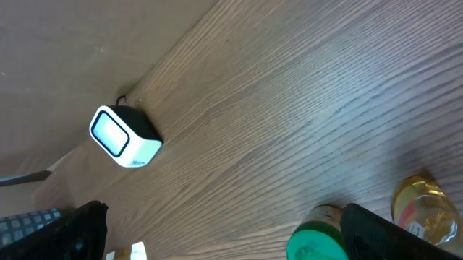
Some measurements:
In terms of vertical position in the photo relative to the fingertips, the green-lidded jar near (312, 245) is further down.
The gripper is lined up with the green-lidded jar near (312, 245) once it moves 9 cm right and 14 cm down.
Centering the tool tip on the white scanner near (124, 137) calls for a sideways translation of 20 cm left.
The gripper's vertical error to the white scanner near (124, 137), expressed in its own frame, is 13 cm down.
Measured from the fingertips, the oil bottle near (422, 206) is 21 cm away.
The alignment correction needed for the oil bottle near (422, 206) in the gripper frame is 17 cm right and 8 cm down.
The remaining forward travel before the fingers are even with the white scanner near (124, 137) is 33 cm.
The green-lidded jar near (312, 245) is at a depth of 24 cm.
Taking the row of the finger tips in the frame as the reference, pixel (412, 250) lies below it.
